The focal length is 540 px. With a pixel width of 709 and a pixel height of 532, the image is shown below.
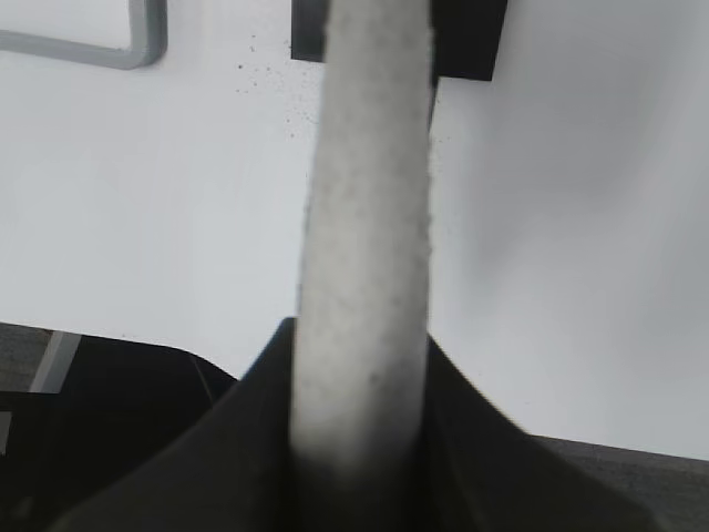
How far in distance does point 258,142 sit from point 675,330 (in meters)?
0.217

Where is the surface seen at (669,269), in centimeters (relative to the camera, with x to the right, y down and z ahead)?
(14.3, 1.1, 25.0)

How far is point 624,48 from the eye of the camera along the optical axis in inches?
8.06

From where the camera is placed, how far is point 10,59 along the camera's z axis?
0.226m

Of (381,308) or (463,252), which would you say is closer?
(381,308)

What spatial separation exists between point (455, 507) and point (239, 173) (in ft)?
0.668

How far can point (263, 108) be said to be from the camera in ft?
0.748

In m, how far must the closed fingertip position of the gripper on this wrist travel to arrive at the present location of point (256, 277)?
0.158

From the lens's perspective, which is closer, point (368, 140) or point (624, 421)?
point (368, 140)

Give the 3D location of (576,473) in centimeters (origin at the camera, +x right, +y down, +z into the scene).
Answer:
(2.6, 2.7, 6.5)

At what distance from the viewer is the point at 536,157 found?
22.9cm

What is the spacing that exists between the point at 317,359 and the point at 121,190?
208 mm

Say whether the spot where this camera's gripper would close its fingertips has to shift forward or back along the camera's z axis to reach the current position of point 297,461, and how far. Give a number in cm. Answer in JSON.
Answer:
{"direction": "back", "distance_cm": 4.2}

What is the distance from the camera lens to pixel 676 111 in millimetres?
215

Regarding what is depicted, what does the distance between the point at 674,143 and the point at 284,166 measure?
0.161 meters

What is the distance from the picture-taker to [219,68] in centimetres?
22.1

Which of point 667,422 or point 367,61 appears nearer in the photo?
point 367,61

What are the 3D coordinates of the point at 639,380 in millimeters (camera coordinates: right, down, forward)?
(147, 70, 284)

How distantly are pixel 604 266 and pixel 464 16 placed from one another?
13.1 cm

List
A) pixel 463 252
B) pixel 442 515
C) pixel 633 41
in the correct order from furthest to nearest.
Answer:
pixel 463 252 → pixel 633 41 → pixel 442 515

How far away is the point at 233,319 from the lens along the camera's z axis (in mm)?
286

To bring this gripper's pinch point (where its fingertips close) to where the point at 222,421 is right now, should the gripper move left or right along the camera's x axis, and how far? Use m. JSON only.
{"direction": "left", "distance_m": 0.018}

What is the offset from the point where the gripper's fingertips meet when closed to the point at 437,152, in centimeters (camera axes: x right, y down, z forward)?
(3.5, -6.5, 11.1)

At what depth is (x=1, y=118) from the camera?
9.43 inches

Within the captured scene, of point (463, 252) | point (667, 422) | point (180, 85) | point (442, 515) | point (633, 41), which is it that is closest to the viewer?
point (442, 515)

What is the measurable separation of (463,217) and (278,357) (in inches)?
6.47

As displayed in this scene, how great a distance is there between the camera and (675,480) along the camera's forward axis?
128.5 centimetres
